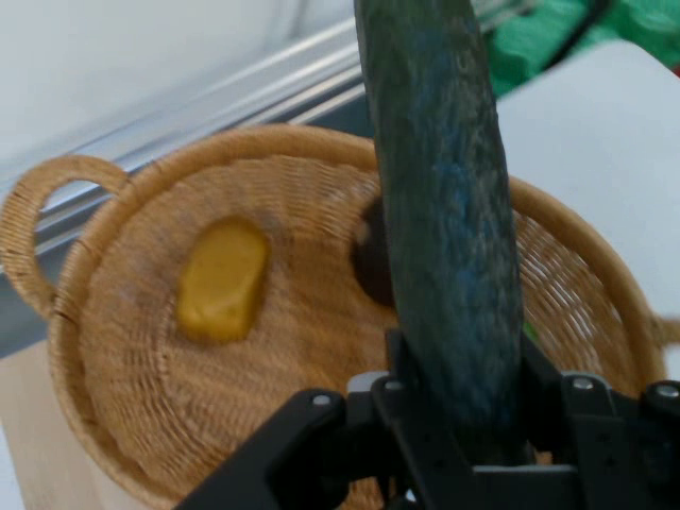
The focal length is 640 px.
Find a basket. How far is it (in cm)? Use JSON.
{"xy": [159, 406], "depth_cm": 40.0}
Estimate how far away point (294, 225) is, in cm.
46.3
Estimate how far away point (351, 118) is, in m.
0.604
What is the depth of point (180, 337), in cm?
43.6
